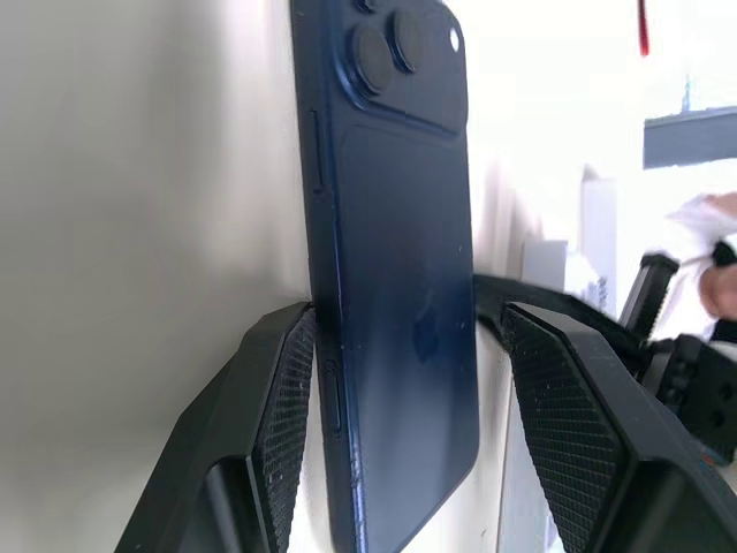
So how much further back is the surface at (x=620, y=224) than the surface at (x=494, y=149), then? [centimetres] 13.2 cm
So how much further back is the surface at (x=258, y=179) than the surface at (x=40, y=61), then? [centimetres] 3.0 cm
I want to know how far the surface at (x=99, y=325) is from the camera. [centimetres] 7.0 cm
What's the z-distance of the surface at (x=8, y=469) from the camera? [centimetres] 6.3 cm
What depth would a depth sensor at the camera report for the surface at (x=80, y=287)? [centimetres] 6.8 cm
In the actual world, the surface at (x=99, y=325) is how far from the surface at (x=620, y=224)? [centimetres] 34.5 cm
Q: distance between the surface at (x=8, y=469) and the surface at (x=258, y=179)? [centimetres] 6.3 cm
